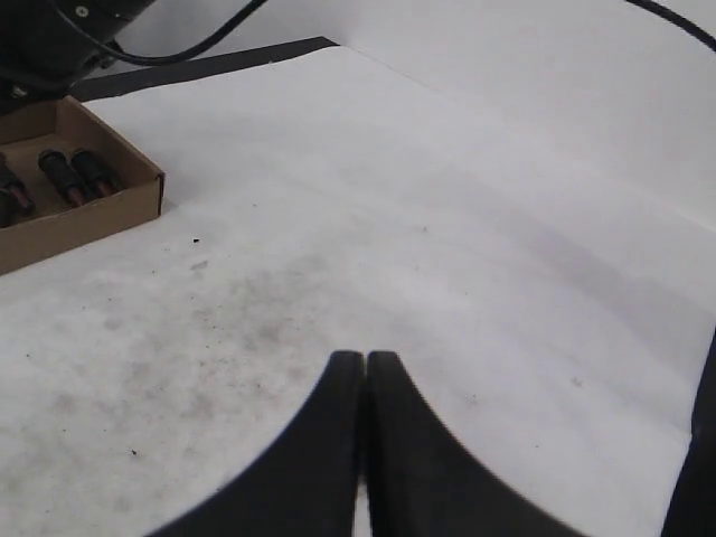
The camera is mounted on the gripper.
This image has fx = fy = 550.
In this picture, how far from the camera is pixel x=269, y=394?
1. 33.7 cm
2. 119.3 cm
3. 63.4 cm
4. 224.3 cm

1. 33.7 cm

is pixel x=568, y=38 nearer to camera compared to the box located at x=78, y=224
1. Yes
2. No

2. No

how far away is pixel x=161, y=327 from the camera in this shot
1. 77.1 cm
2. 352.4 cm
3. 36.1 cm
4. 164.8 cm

3. 36.1 cm

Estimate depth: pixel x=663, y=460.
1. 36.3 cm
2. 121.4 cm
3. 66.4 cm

1. 36.3 cm

